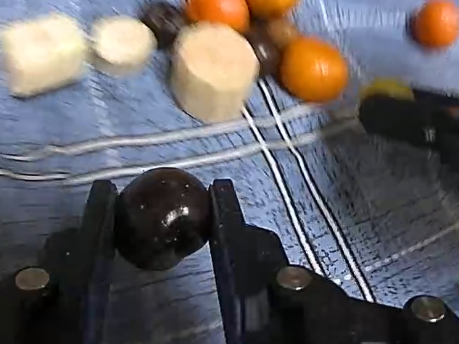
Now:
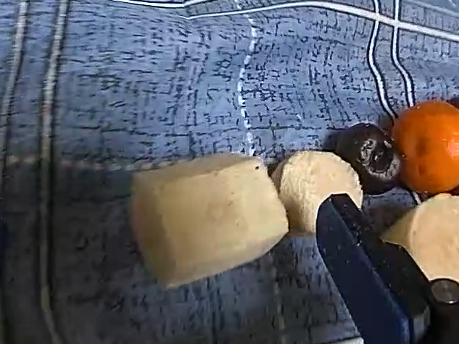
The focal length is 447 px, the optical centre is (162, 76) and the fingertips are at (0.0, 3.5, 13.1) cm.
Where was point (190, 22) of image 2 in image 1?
out of view
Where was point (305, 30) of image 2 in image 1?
out of view
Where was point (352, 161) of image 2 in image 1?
[147, 22]
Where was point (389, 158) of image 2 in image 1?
[173, 17]
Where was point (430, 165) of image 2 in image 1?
[206, 18]
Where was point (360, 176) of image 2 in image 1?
[152, 30]
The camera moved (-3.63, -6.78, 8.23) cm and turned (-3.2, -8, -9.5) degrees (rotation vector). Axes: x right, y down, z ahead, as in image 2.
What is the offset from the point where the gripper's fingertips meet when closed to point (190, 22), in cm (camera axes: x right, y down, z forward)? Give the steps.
In image 1: out of view, so can't triangulate
Depth by eye ≈ 16.5 cm
Right of the camera = (x - centre x) × depth / focal length = (190 - 162) × 16.5 / 447 = 1.0 cm
Down from the camera = (y - centre y) × depth / focal length = (22 - 76) × 16.5 / 447 = -2.0 cm
Offset = (right, down, depth) - fingertips = (1.0, -2.0, 16.5) - (0.0, 3.5, 13.1) = (1.0, -5.5, 3.4) cm
Between the fingers? no
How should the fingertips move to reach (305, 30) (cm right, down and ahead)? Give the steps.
In image 1: out of view, so can't triangulate
Depth by eye ≈ 17.5 cm
Right of the camera ≈ 5.8 cm
Down from the camera ≈ -1.9 cm
Offset = (right, down, depth) - fingertips = (5.8, -1.9, 17.5) - (0.0, 3.5, 13.1) = (5.8, -5.4, 4.4) cm
Between the fingers? no
